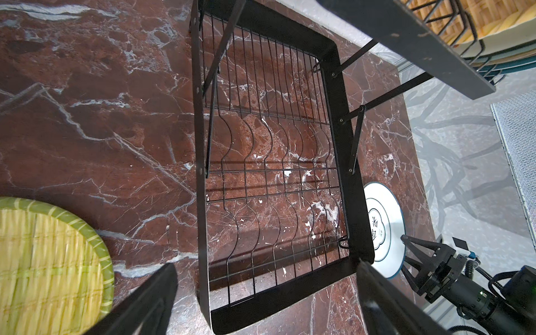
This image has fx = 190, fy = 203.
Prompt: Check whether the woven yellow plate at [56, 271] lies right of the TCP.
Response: No.

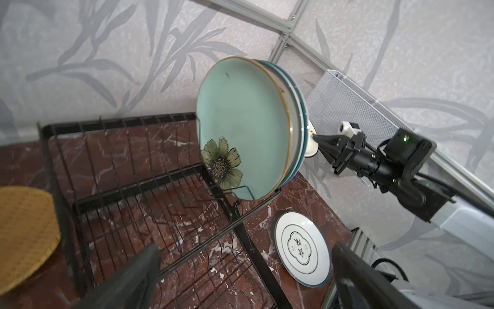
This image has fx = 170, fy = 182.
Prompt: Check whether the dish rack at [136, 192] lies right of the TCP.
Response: No.

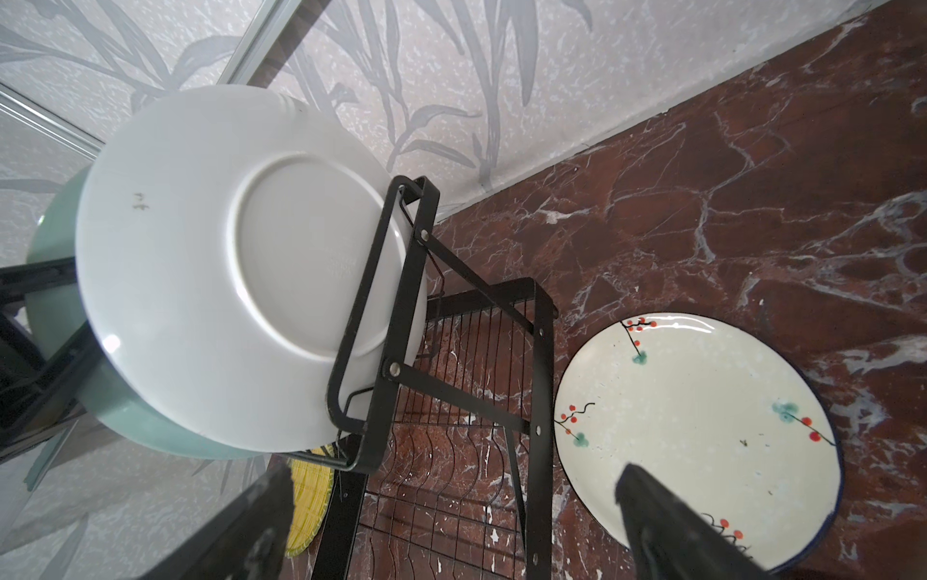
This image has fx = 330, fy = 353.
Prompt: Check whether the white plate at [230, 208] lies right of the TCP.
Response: No.

